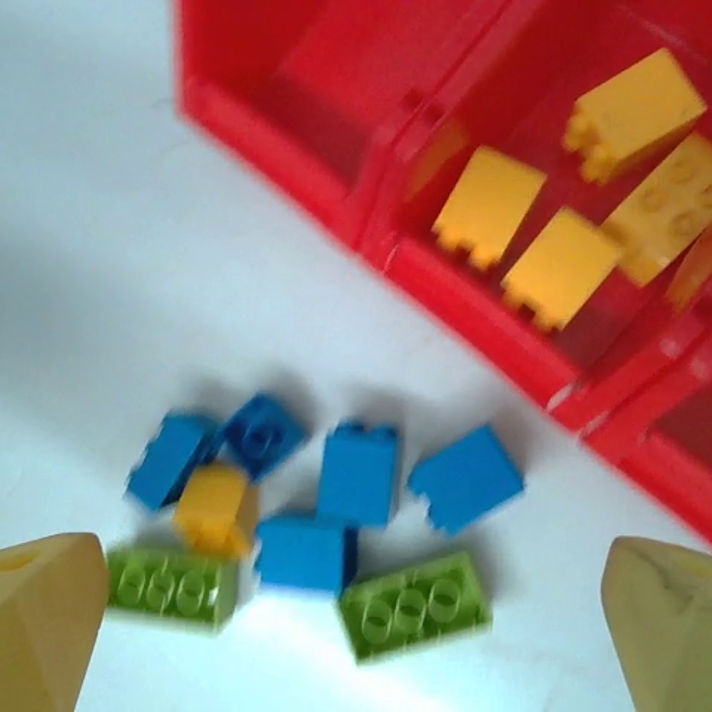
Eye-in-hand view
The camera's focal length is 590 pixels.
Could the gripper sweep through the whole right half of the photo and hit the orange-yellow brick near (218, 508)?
no
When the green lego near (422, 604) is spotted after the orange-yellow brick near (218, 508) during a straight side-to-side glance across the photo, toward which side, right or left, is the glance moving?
right
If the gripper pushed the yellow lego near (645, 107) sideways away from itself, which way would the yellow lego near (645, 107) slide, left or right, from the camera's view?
right
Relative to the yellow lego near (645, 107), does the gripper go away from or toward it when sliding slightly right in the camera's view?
toward
